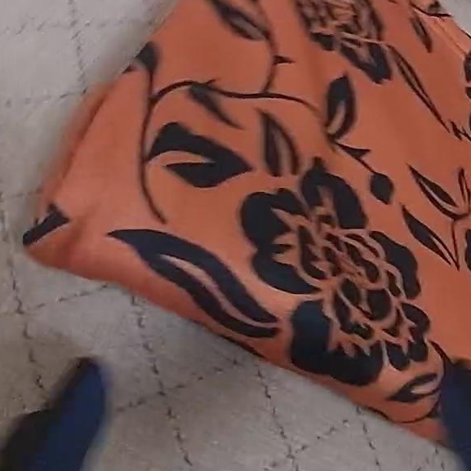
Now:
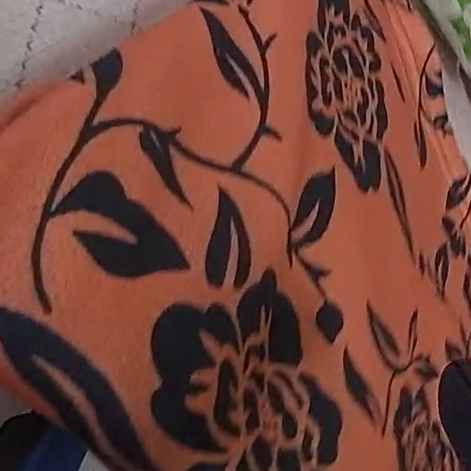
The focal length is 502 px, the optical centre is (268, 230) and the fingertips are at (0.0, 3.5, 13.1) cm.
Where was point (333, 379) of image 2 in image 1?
[398, 230]
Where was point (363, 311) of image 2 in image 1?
[409, 174]
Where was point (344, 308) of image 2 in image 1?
[391, 175]
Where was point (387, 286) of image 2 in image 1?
[426, 152]
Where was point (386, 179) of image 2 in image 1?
[397, 69]
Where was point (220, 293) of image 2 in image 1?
[282, 181]
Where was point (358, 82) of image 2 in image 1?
[346, 1]
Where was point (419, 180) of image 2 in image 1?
[430, 63]
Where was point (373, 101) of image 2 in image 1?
[364, 11]
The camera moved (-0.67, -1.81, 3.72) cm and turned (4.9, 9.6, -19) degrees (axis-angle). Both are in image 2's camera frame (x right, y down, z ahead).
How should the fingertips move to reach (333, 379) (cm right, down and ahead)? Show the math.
In image 1: (398, 230)
Lens distortion: small
Corrected for the turn = (398, 230) rotated by (-4.9, -9.6, 19) degrees = (299, 300)
Disparity in y = 300 - 379 = -79 px
Pixels from centre = 300 - 230 = 70 px
Depth = (focal length * move down - pixels from centre * move ahead) / disparity = (502 * (-1.81) - 70 * 3.72) / (-79) = (-908.62 - 260.4) / (-79) = -1169.02 / (-79) = 14.8 cm
Right of the camera ≈ 2.0 cm
Down from the camera ≈ 4.6 cm
From the fingertips = (right, down, depth) - fingertips = (2.0, 4.6, 14.8) - (0.0, 3.5, 13.1) = (2.0, 1.1, 1.7) cm
If I closed now, would that point be between the fingertips? maybe
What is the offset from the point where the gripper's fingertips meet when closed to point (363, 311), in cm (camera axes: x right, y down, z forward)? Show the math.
In image 1: (409, 174)
Lens distortion: small
Corrected for the turn = (409, 174) rotated by (-4.9, -9.6, 19) degrees = (326, 251)
Disparity in y = 251 - 311 = -60 px
Pixels from centre = 251 - 230 = 21 px
Depth = (focal length * move down - pixels from centre * move ahead) / disparity = (502 * (-1.81) - 21 * 3.72) / (-60) = (-908.62 - 78.12) / (-60) = -986.74 / (-60) = 16.4 cm
Right of the camera = (x - centre x) * depth / focal length = (363 - 268) * 16.4 / 502 = 3.1 cm
Down from the camera = (y - centre y) * depth / focal length = (311 - 230) * 16.4 / 502 = 2.6 cm
From the fingertips = (right, down, depth) - fingertips = (3.1, 2.6, 16.4) - (0.0, 3.5, 13.1) = (3.1, -0.9, 3.3) cm
If I closed now, would that point be between the fingertips? no
